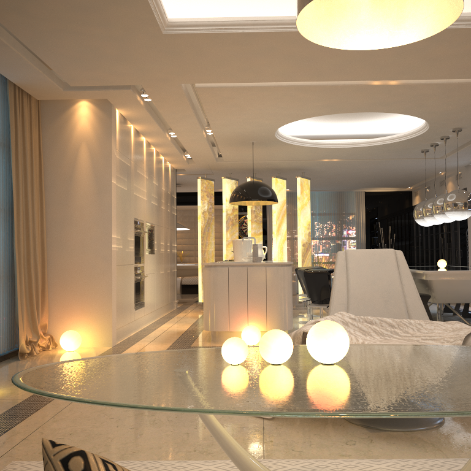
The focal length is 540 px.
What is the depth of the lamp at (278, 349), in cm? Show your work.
Endpoints: (275, 329), (275, 364)
Real size ≈ 11.9 cm
Size in the image = 364 - 329 = 35 px
Depth = focal length · real size / size in the image = 540 · 11.9 / 35 = 183.6 cm
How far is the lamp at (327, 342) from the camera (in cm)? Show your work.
Endpoints: (327, 320), (327, 364)
Real size ≈ 14.8 cm
Size in the image = 364 - 320 = 44 px
Depth = focal length · real size / size in the image = 540 · 14.8 / 44 = 181.6 cm
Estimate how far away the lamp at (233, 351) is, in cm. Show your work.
Endpoints: (234, 337), (234, 365)
Real size ≈ 9.5 cm
Size in the image = 365 - 337 = 28 px
Depth = focal length · real size / size in the image = 540 · 9.5 / 28 = 183.2 cm
